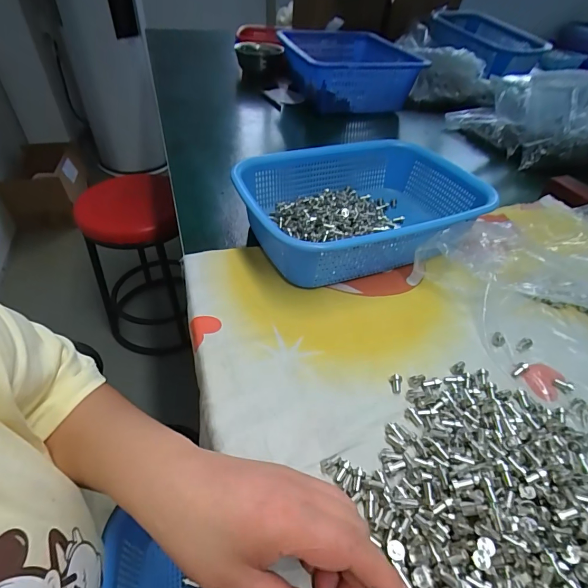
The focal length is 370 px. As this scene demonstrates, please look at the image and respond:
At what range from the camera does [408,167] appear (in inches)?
20.93

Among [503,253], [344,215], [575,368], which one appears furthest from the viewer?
[344,215]

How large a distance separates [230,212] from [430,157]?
0.283 m

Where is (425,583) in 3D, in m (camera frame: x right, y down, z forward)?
(0.074, 0.163, 0.210)

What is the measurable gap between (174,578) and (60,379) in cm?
20.3

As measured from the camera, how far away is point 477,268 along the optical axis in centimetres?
36.8

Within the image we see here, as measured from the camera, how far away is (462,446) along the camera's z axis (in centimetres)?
27.3

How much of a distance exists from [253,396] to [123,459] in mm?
106

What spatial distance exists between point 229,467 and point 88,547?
0.336 ft

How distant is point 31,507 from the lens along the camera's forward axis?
0.650 feet

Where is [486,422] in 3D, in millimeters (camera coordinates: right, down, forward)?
(150, 100, 291)

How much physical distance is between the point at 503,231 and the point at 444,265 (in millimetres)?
70

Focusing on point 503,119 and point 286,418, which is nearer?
point 286,418

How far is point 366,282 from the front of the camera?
16.54 inches

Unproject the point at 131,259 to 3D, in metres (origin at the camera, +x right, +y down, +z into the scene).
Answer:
(-0.607, -0.129, 1.389)

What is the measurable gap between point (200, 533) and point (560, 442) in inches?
10.44

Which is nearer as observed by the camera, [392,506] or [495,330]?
[392,506]

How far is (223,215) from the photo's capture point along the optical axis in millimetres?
517

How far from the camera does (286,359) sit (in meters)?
0.332

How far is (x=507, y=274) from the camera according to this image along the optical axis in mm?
371

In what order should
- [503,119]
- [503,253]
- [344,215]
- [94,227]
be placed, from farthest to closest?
1. [94,227]
2. [503,119]
3. [344,215]
4. [503,253]

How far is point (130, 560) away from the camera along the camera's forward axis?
31.7 cm
